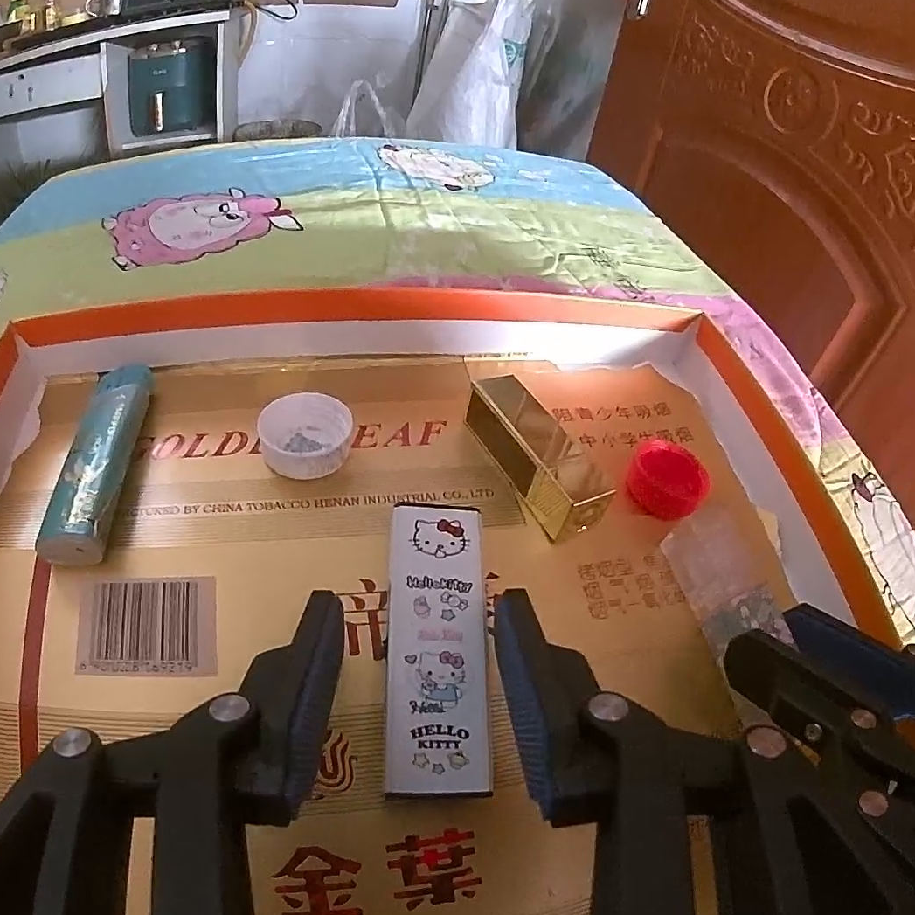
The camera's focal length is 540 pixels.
Would denying that the red cap located at (668, 481) is to the right of the teal tube be a mistake?
Answer: Yes
If the robot visits the red cap located at (668, 481) first and then the teal tube, which way does it travel between them, left or right?
Answer: Left
